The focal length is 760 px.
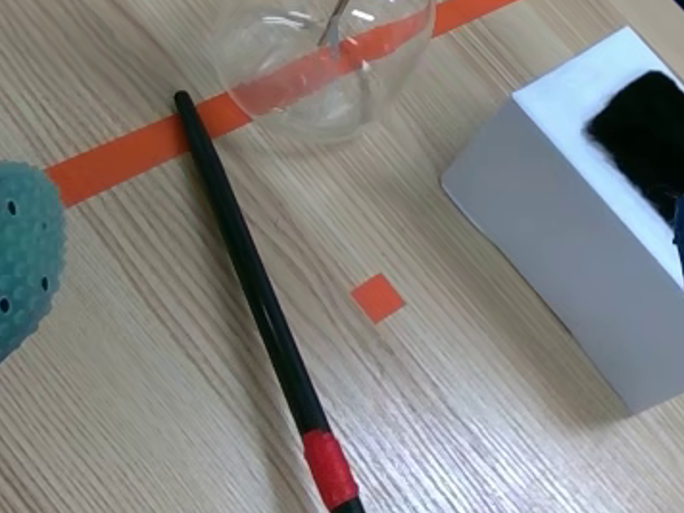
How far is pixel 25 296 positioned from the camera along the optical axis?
0.369 feet

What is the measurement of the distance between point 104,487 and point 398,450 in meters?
0.113

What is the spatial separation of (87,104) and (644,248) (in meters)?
0.252

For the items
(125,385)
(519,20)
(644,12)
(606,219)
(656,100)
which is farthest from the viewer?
(644,12)

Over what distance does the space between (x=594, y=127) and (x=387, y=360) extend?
0.142 m

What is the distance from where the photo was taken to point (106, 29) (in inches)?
14.29

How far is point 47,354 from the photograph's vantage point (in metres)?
0.291

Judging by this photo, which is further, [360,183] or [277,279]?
[360,183]

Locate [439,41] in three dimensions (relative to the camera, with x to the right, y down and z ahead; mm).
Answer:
(58, -129, 438)

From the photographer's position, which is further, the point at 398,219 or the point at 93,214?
the point at 398,219

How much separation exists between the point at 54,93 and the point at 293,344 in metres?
0.154

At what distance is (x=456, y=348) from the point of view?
0.351 m

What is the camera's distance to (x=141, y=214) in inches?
12.94

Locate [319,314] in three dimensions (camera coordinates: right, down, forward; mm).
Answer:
(-9, 24, 336)

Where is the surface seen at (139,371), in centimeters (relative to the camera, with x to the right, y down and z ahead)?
(-7.5, 4.3, 30.1)

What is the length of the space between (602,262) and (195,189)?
18.6 cm

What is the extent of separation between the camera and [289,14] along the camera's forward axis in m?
0.318

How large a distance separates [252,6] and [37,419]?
0.186 meters

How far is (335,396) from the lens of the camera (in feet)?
1.056

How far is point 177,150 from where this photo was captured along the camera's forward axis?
1.139 ft

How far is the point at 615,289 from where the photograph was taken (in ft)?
1.103

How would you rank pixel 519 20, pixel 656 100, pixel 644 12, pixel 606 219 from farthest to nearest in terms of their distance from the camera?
pixel 644 12 > pixel 519 20 > pixel 656 100 > pixel 606 219

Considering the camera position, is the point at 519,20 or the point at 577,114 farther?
the point at 519,20
